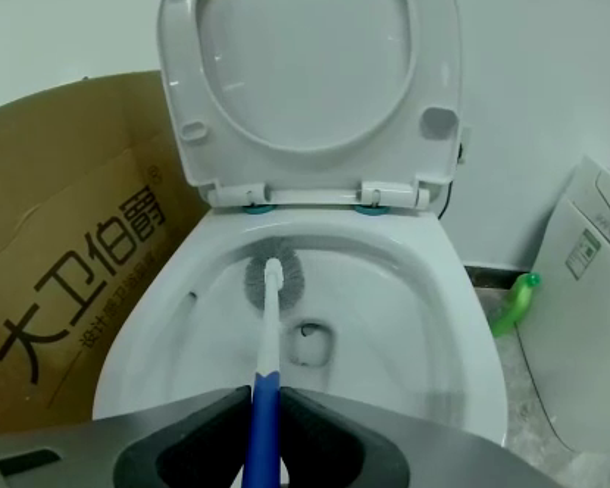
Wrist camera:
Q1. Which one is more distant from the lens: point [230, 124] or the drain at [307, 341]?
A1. the drain at [307, 341]

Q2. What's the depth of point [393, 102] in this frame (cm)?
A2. 23.0 cm

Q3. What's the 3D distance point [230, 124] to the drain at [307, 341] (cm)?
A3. 39.7 cm

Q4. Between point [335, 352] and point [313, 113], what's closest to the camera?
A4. point [313, 113]

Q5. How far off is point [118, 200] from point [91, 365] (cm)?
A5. 24.3 cm

